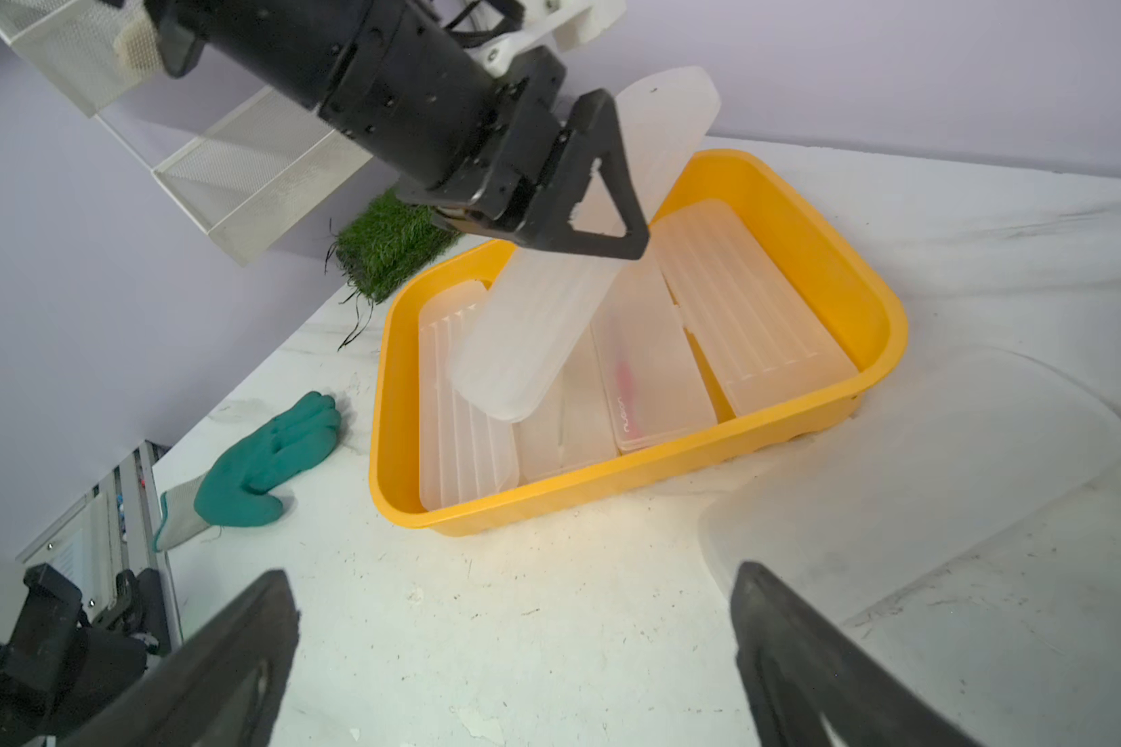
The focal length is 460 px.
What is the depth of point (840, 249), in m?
0.30
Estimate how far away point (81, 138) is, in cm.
48.2
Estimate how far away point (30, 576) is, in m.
0.31
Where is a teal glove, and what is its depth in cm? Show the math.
Location: (294, 440)
Opposite edges: (157, 550), (340, 422)
Span in pixels = √((340 - 157)² + (550 - 422)²) = 223 px
Real span ≈ 22.9 cm
Depth = focal length × real span / span in pixels = 460 × 22.9 / 223 = 47.2 cm
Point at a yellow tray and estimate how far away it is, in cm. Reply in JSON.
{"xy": [841, 287], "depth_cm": 29.9}
